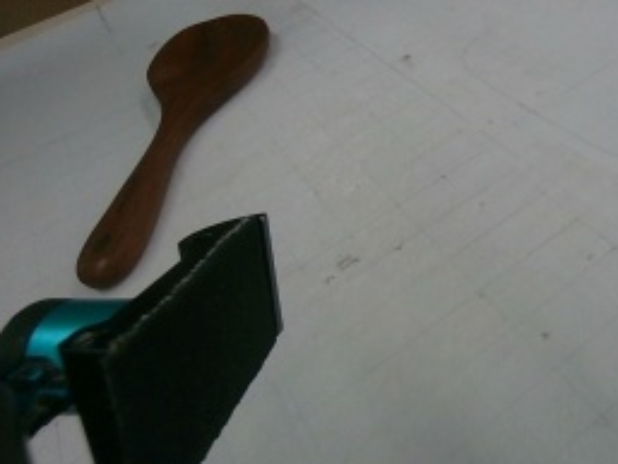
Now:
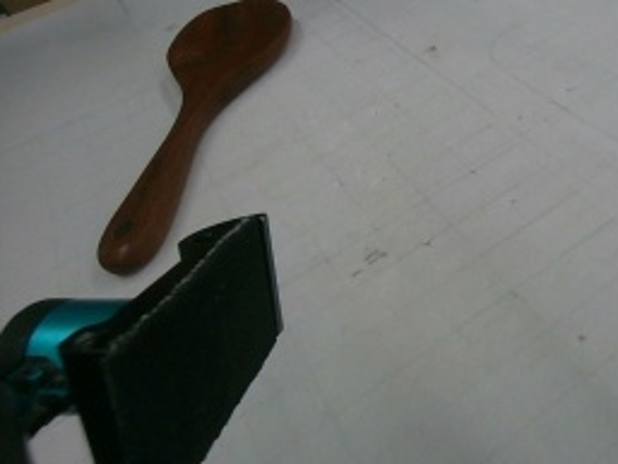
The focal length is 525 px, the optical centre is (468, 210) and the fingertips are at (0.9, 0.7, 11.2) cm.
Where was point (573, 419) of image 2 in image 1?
[536, 414]
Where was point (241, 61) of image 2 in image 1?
[220, 76]
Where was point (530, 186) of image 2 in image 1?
[498, 188]
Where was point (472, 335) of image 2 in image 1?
[440, 335]
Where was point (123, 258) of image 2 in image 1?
[101, 272]
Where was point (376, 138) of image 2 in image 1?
[350, 147]
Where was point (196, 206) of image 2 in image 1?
[174, 219]
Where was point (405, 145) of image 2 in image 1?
[378, 153]
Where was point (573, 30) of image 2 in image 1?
[544, 34]
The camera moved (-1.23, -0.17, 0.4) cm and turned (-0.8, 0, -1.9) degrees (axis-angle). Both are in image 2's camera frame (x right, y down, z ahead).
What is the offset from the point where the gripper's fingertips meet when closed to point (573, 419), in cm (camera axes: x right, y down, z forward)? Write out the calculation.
In image 1: (536, 414)
Lens distortion: small
Without the rotation = (536, 414) rotated by (0.8, 0, 1.9) degrees = (529, 408)
Shift in x = 529 - 573 = -44 px
Pixels from centre = 529 - 468 = 61 px
Depth = (focal length * move right - pixels from centre * move ahead) / shift = (525 * (-1.23) - 61 * 0.4) / (-44) = (-645.75 - 24.4) / (-44) = -670.15 / (-44) = 15.2 cm
Right of the camera = (x - centre x) * depth / focal length = (573 - 468) * 15.2 / 525 = 3.0 cm
Down from the camera = (y - centre y) * depth / focal length = (419 - 210) * 15.2 / 525 = 6.1 cm
From the fingertips = (right, down, depth) - fingertips = (3.0, 6.1, 15.2) - (0.9, 0.7, 11.2) = (2.1, 5.4, 4.0) cm
Would the fingertips close on that exact spot? no
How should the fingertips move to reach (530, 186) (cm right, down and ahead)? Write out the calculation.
In image 1: (498, 188)
Lens distortion: small
Without the rotation = (498, 188) rotated by (0.8, 0, 1.9) degrees = (499, 182)
Shift in x = 499 - 530 = -31 px
Pixels from centre = 499 - 468 = 31 px
Depth = (focal length * move right - pixels from centre * move ahead) / shift = (525 * (-1.23) - 31 * 0.4) / (-31) = (-645.75 - 12.4) / (-31) = -658.15 / (-31) = 21.2 cm
Right of the camera = (x - centre x) * depth / focal length = (530 - 468) * 21.2 / 525 = 2.5 cm
Down from the camera = (y - centre y) * depth / focal length = (186 - 210) * 21.2 / 525 = -1.0 cm
From the fingertips = (right, down, depth) - fingertips = (2.5, -1.0, 21.2) - (0.9, 0.7, 11.2) = (1.6, -1.7, 10.0) cm
Would the fingertips close on that exact spot? no
